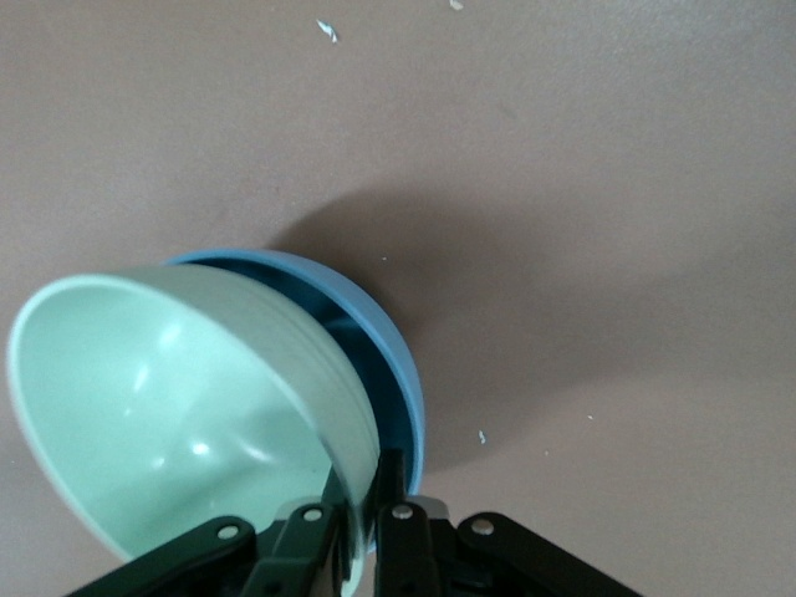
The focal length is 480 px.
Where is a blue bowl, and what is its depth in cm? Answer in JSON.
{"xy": [382, 348], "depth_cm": 15.4}
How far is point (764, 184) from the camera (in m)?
0.16
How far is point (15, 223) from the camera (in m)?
0.24
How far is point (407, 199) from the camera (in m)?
0.19
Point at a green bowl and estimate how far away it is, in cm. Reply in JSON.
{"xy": [183, 398], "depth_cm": 18.0}
